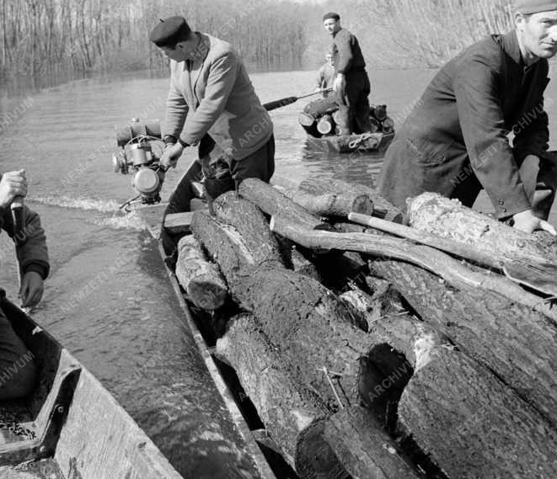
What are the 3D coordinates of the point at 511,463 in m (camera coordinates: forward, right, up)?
(2.49, 0.80, -0.77)

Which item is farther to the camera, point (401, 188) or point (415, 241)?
point (401, 188)

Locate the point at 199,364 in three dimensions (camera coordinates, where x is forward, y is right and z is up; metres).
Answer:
(5.36, -0.63, -0.98)

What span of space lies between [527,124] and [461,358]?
8.73 ft

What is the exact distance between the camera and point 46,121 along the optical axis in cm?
2266

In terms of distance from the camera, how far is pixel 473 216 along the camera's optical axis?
14.3 feet

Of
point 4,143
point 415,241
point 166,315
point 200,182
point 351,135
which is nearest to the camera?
point 415,241

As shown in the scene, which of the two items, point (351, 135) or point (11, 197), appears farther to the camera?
point (351, 135)

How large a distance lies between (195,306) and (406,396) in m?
2.85

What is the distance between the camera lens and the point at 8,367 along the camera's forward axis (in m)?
4.00

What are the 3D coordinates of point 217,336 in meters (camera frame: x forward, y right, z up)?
(4.95, -0.44, -0.70)

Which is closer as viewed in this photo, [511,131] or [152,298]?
[511,131]

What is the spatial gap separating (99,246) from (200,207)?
168 cm

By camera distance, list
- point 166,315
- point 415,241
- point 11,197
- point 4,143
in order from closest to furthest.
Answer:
point 11,197 → point 415,241 → point 166,315 → point 4,143

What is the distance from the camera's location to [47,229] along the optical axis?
9266mm

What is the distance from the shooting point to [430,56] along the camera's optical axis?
1558 inches

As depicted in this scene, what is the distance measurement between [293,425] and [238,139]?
3753 millimetres

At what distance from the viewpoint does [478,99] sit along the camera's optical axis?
4.30 m

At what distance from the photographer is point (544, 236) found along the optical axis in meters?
3.98

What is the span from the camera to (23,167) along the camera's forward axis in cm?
1397

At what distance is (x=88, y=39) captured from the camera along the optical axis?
7219cm

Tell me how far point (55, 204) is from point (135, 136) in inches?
158

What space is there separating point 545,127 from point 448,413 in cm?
311
